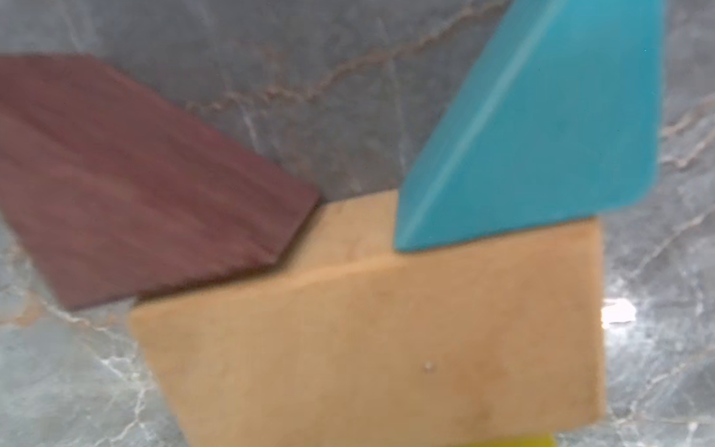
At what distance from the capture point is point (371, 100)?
0.07 meters

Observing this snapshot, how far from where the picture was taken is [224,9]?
71mm

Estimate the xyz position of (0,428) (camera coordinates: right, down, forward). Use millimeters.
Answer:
(-80, 44, 104)

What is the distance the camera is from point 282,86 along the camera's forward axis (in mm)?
72

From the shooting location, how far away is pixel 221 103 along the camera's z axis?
0.244 ft

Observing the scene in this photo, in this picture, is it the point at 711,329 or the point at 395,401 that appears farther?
the point at 711,329

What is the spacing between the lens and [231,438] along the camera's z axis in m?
0.06

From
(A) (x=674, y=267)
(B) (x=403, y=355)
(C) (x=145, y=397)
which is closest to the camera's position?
(B) (x=403, y=355)

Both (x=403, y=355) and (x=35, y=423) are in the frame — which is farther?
(x=35, y=423)

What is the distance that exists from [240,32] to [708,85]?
0.232 feet

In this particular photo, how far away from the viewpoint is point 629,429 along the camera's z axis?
0.09 metres

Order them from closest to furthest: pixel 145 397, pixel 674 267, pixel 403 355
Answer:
1. pixel 403 355
2. pixel 674 267
3. pixel 145 397

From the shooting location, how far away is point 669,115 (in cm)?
6.7

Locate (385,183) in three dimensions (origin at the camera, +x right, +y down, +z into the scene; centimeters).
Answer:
(0.5, -0.6, 7.4)

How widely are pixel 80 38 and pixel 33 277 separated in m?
0.04

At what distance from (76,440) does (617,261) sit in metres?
0.12

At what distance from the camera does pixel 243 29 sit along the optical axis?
7.1cm

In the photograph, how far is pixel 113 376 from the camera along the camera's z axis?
0.10 meters

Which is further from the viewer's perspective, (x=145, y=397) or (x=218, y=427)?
(x=145, y=397)

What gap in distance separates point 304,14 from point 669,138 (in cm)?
5.9

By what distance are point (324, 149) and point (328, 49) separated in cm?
1.4

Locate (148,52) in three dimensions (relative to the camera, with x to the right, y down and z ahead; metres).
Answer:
(-0.031, -0.024, 0.074)
